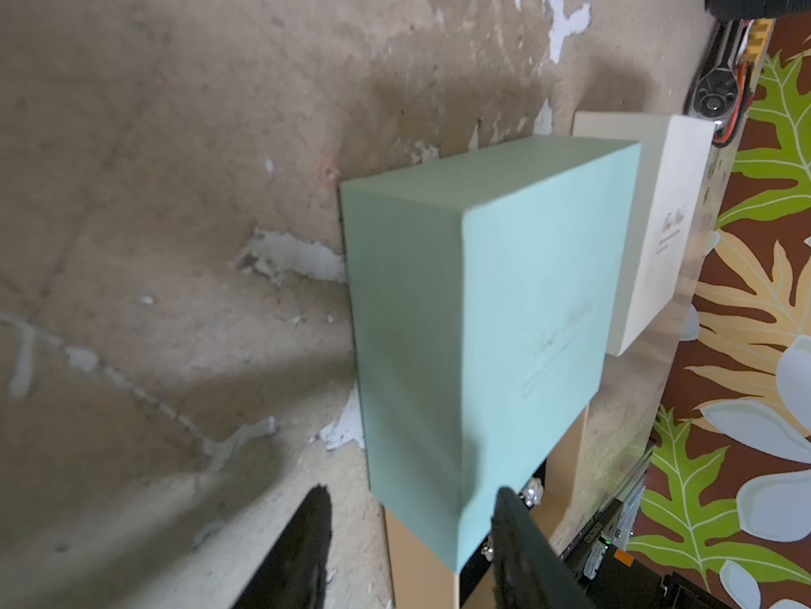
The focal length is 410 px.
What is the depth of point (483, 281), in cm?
7.9
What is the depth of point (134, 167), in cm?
6.4
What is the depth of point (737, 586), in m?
0.57
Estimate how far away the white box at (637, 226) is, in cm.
16.0
